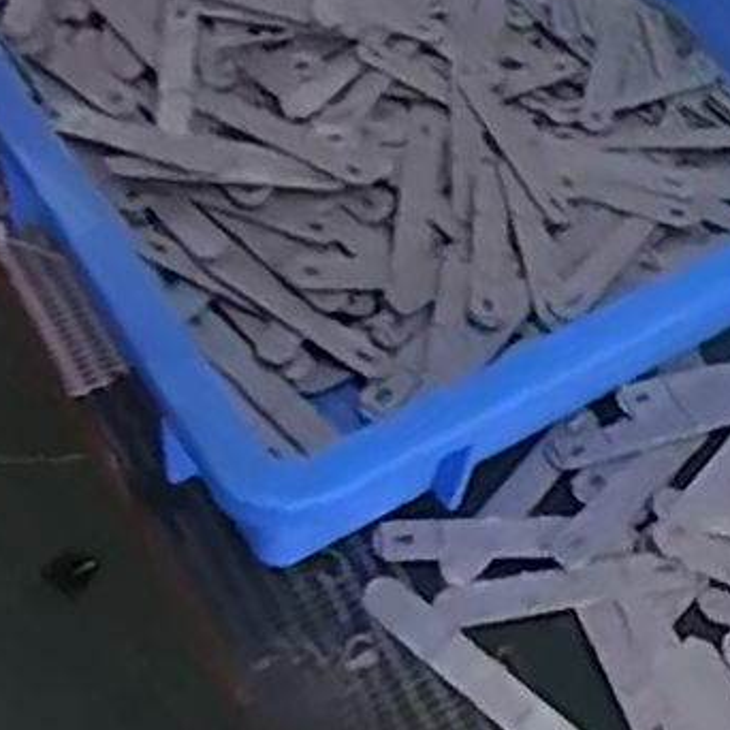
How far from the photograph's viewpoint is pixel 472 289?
529mm

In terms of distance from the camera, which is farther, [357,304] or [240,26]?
[240,26]

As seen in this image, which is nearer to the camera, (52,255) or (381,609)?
(381,609)

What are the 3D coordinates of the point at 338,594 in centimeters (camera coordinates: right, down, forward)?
(-0.8, 7.9, 47.4)

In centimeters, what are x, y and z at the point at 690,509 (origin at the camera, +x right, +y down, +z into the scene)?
(12.5, 5.5, 49.4)

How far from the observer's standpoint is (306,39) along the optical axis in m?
0.608

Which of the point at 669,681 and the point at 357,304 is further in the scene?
the point at 357,304

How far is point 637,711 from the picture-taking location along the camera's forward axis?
45.1cm

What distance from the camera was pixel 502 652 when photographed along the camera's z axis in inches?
18.22

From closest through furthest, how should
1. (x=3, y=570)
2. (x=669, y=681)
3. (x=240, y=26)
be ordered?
1. (x=669, y=681)
2. (x=240, y=26)
3. (x=3, y=570)

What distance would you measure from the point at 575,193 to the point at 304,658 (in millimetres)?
233

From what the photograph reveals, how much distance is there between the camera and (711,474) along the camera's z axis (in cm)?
50.5

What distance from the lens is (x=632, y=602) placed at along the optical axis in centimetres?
47.3

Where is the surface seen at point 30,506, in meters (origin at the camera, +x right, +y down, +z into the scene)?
(-0.319, 0.131, 1.335)

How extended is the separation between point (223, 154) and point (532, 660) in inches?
9.54

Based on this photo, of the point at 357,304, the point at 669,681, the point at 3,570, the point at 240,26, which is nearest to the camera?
the point at 669,681

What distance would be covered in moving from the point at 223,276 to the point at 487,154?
0.134m

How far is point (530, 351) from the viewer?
1.461ft

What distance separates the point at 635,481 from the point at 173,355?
18.4cm

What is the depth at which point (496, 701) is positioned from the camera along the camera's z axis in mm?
452

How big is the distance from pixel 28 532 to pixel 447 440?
96.2 centimetres

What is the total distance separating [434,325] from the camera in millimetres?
525

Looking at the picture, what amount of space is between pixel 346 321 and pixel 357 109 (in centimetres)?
11.3
